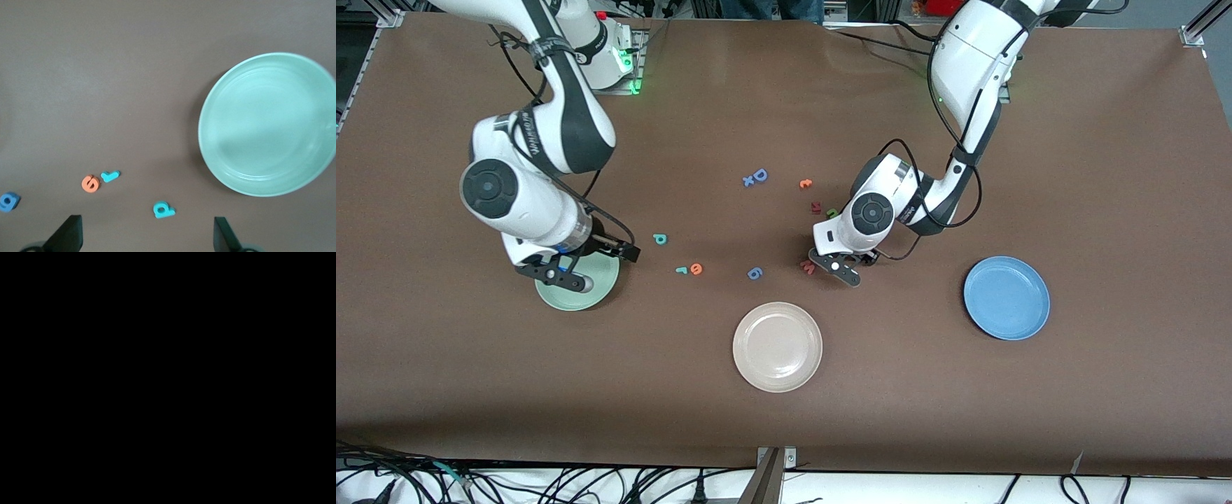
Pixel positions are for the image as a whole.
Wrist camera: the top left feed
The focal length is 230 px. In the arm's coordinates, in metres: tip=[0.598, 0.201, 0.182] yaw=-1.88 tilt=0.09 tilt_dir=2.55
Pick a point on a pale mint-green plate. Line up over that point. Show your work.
Pale mint-green plate: pixel (270, 124)
Where the gripper would land: (159, 155)
Gap right in the image ≈ 0.163 m
Gap up in the image ≈ 0.047 m
Image right, in the arm's axes = (cos(yaw), sin(yaw)) = (cos(-1.88), sin(-1.88)) = (-0.304, -0.953)
Image up, in the arm's axes = (-sin(yaw), cos(yaw)) = (0.953, -0.304)
Move = gap right × image right + gap up × image up = 0.163 × (-0.304, -0.953) + 0.047 × (0.953, -0.304) = (-0.005, -0.170) m
New position = tip + move = (0.598, 0.201) + (-0.005, -0.170) = (0.593, 0.031) m
Distance to move = √((-0.005)² + (-0.170)²) = 0.170 m
Lined up already (within 0.02 m)? 0.170 ≥ 0.02, so no
